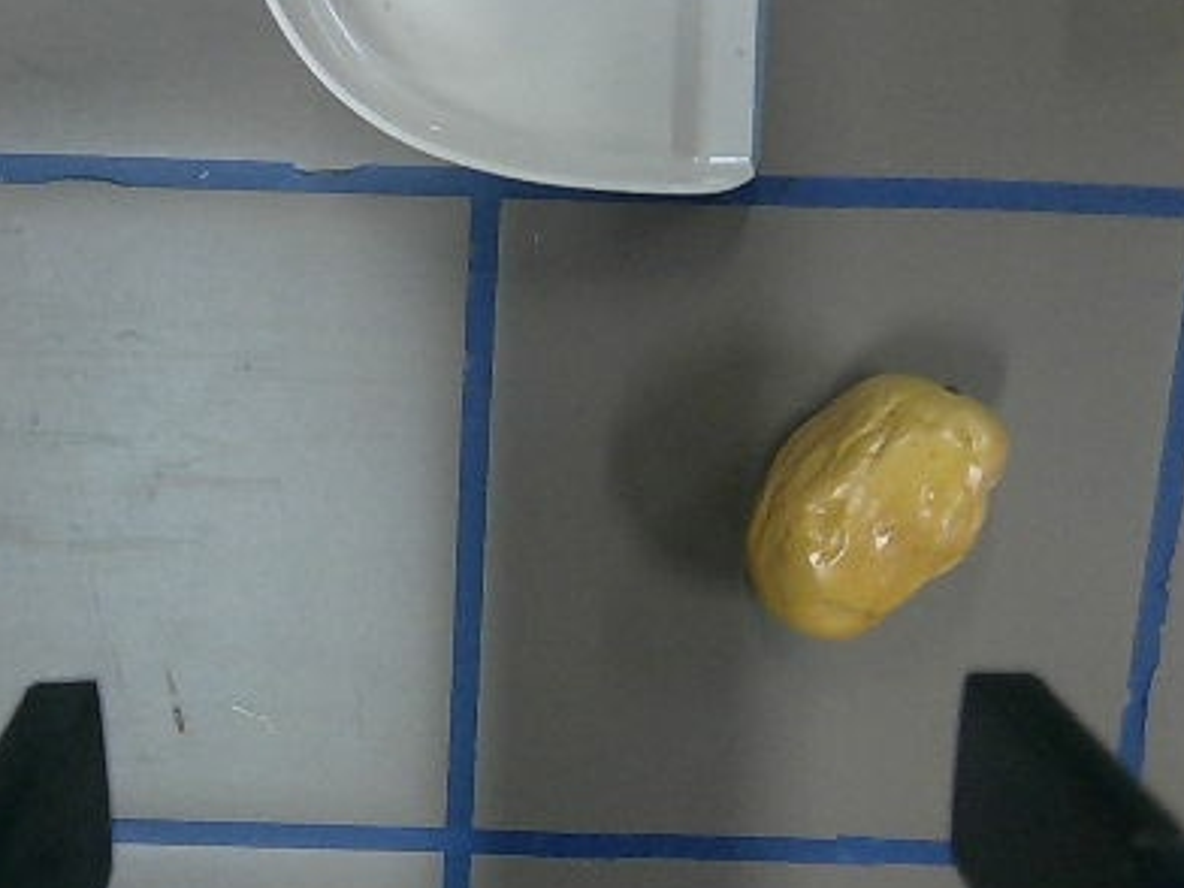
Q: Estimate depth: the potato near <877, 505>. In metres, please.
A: About 0.442 metres.
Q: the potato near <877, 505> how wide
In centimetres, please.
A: About 6.4 centimetres.
